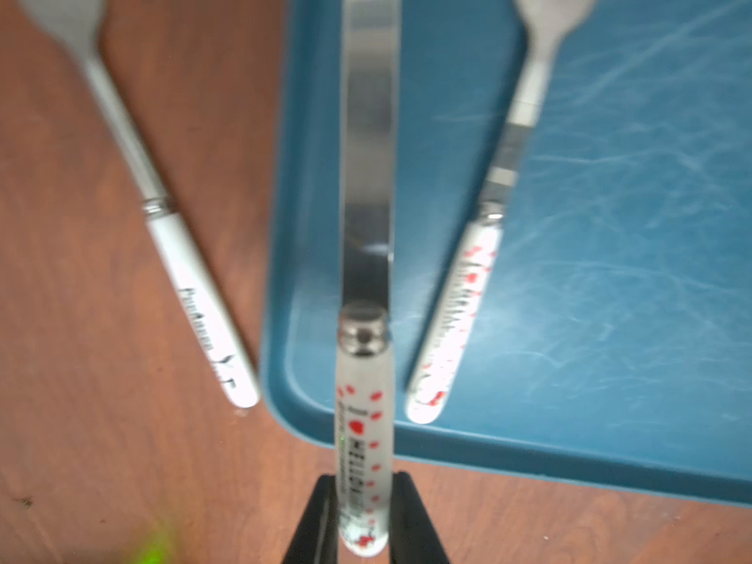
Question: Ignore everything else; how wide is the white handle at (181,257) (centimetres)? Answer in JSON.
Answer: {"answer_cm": 1.4}

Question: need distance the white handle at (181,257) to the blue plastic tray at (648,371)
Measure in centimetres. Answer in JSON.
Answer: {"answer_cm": 19.4}

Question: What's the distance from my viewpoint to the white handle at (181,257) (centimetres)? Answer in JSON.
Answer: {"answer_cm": 11.1}

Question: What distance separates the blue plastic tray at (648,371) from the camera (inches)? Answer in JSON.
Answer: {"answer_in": 5.6}

